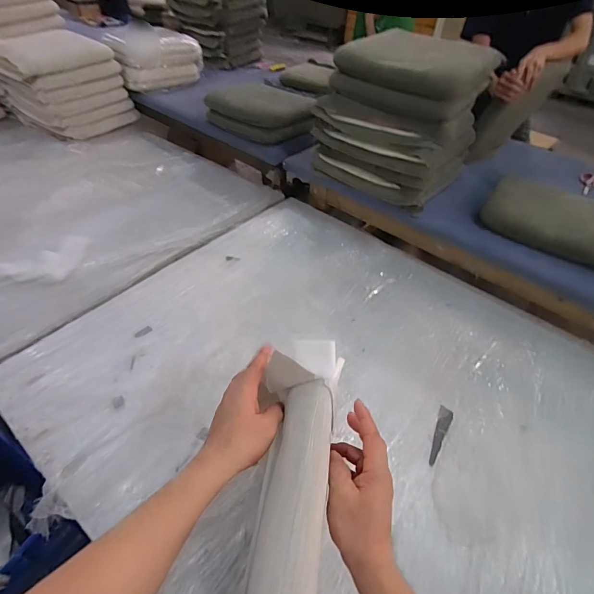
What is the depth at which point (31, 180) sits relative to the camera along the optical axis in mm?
1581

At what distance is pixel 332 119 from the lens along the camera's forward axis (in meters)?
1.279

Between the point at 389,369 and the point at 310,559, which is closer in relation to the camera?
the point at 310,559

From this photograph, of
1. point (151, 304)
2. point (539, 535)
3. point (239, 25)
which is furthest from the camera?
point (239, 25)

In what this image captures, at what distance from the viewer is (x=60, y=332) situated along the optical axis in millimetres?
1060

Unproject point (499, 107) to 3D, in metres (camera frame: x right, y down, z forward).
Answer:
(0.757, -0.710, 1.420)

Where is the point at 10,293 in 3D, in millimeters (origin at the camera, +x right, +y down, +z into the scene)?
(-827, -9, 1093)

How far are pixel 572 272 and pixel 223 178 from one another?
1343 mm

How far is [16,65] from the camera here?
1643mm

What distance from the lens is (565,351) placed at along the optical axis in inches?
43.14

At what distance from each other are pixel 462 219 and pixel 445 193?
0.114m

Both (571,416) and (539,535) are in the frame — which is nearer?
(539,535)

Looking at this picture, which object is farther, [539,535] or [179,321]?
[179,321]

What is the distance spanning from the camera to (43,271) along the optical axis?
1.155 m

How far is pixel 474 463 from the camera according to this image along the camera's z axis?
0.844m

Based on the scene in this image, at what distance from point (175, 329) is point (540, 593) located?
97.2 centimetres

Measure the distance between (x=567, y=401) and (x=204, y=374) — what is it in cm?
93.3

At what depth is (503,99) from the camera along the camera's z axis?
54.25 inches

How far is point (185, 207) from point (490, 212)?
1112 mm

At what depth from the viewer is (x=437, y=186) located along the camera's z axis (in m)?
1.318

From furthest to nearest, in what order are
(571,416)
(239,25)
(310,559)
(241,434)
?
(239,25)
(571,416)
(241,434)
(310,559)

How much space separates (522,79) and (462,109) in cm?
36.0

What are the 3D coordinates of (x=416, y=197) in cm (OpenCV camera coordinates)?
(39.9, -33.1, 126.0)
